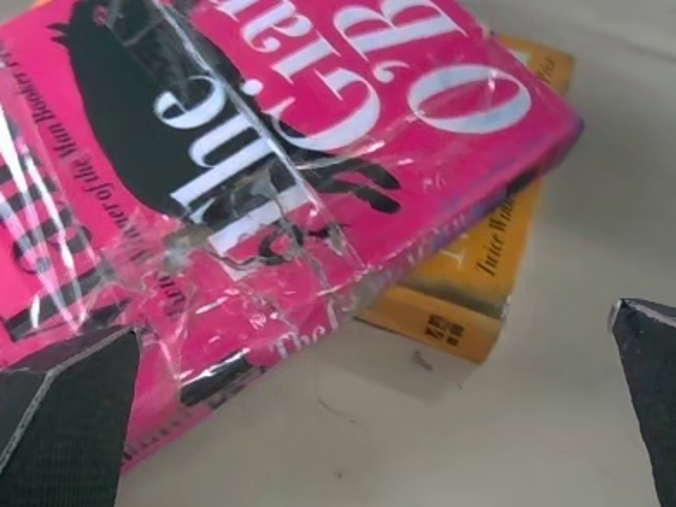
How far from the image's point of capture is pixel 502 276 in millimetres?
207

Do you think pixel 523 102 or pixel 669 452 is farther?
pixel 523 102

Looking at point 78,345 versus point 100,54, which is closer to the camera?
point 78,345

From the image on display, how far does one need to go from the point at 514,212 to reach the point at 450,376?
0.06 metres

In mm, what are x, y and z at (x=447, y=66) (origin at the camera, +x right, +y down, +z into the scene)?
(32, -55, 208)

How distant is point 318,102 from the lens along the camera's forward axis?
7.78 inches

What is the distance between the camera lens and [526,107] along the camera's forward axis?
205mm

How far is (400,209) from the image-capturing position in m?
0.19

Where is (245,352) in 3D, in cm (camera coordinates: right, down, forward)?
(-2.2, 2.4, 16.1)

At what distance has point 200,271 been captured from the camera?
16.5 centimetres

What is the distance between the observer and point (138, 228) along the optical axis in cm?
16.8

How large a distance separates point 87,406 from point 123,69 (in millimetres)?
142

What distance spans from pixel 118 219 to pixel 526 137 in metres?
0.12

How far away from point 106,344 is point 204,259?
82 mm

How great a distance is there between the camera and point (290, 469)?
17.5 centimetres

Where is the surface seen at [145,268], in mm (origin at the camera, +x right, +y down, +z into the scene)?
(-46, 4, 163)

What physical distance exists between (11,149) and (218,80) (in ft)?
0.20

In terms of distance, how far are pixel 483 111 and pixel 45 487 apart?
167 mm

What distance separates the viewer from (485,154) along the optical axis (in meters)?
0.20

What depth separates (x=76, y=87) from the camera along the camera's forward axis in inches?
7.55

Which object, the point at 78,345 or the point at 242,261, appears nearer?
the point at 78,345
